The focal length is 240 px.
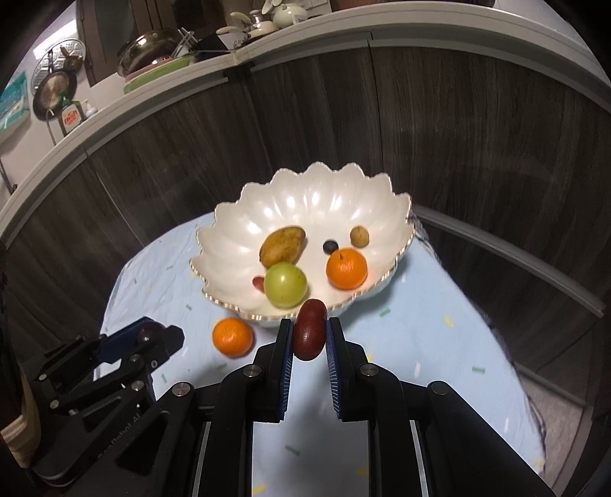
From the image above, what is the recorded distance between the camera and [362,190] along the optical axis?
0.337 m

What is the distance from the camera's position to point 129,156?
37.5 centimetres

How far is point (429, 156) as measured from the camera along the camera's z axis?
33.8cm

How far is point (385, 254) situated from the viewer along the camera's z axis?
0.266m

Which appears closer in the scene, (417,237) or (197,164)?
(417,237)

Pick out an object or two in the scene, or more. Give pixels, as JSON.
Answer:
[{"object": "bottle", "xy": [71, 116]}]

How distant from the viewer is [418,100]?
27.7cm

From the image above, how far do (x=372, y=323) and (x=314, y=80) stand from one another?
0.456 meters

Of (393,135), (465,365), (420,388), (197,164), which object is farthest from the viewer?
(197,164)

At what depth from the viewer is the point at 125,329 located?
12.8 centimetres

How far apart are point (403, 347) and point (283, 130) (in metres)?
0.564

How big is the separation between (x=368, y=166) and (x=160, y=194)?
48.9 cm

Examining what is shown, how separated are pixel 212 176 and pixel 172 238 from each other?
0.725 ft

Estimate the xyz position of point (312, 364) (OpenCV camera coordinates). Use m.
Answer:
(0.003, 0.102, 0.223)

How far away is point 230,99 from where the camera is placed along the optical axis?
0.488m

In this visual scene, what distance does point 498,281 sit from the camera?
1.221 ft

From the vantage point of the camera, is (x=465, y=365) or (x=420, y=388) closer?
(x=420, y=388)

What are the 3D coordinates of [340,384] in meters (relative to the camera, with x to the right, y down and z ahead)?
(0.011, 0.041, 0.071)
